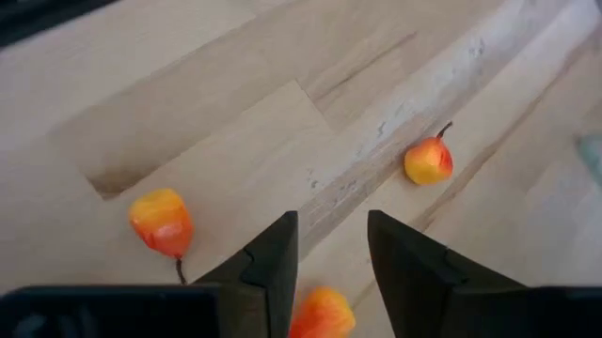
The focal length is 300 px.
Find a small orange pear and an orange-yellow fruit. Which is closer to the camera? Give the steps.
Small orange pear: pixel (427, 160), depth ~ 19.6 cm
Orange-yellow fruit: pixel (160, 219), depth ~ 13.9 cm
Depths: 13.9 < 19.6
Answer: orange-yellow fruit
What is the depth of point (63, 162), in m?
0.149
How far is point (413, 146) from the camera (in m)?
0.222
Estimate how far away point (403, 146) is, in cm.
21.9
